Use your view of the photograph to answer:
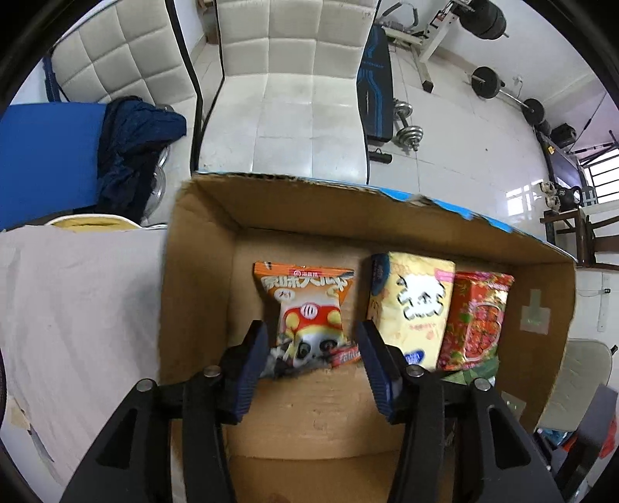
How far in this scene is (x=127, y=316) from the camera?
6.94 inches

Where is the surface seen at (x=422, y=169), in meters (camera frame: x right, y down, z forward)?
(0.539, -0.437, 0.957)

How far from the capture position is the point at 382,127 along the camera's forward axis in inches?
32.17

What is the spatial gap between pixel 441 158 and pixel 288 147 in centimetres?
90.4

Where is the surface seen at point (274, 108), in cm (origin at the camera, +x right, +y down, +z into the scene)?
(-8.6, -38.9, 50.3)

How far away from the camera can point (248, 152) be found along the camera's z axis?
1.610 feet

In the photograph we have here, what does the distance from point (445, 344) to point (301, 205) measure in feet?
0.628

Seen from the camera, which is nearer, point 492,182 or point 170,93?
point 170,93

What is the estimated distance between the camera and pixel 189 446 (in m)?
0.041

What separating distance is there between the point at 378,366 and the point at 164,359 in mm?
97

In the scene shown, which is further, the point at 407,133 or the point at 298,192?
the point at 407,133

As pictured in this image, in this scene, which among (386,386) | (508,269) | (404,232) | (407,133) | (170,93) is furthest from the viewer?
(407,133)

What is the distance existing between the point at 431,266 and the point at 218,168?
486 millimetres

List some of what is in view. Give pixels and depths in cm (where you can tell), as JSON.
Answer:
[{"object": "white cloth", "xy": [77, 308]}, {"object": "orange panda pack", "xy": [307, 314], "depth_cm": 16.3}, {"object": "yellow tissue pack", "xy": [410, 305], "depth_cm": 16.4}, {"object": "red pack", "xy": [477, 321], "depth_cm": 18.2}, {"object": "cardboard box", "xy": [293, 220], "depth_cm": 15.6}]

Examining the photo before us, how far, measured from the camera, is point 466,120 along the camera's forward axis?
1.029 metres

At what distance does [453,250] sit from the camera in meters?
0.182

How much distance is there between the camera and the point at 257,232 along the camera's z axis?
0.189m

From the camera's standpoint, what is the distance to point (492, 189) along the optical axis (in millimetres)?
1037
